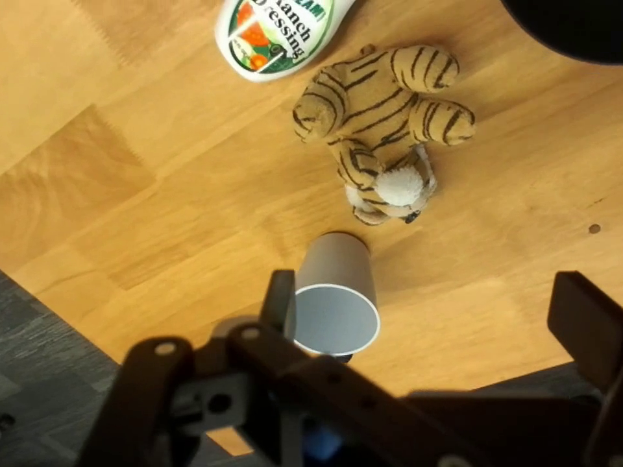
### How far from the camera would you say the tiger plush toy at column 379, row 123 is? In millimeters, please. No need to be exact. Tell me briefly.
Maybe 302 millimetres.

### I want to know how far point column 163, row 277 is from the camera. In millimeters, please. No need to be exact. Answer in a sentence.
Point column 163, row 277 sits about 487 millimetres away.

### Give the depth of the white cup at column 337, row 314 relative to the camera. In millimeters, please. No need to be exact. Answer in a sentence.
Its depth is about 407 millimetres.

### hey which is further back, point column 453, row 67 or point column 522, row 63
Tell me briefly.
Point column 522, row 63.

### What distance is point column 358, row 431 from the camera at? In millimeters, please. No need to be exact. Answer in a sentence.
The camera is 78 millimetres from point column 358, row 431.

